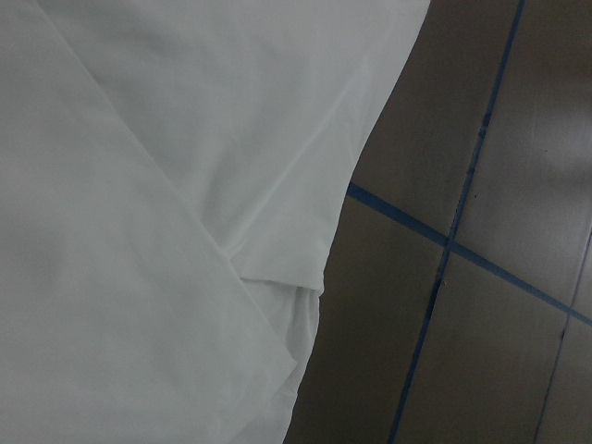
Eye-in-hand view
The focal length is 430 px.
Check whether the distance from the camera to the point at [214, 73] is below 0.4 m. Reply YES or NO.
YES

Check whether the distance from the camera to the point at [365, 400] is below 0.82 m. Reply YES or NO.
YES

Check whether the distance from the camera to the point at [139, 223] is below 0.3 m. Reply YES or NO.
YES

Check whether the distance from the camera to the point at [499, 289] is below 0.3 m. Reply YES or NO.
NO

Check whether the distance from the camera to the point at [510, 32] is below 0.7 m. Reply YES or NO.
YES

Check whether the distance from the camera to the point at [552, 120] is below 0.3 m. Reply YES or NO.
NO

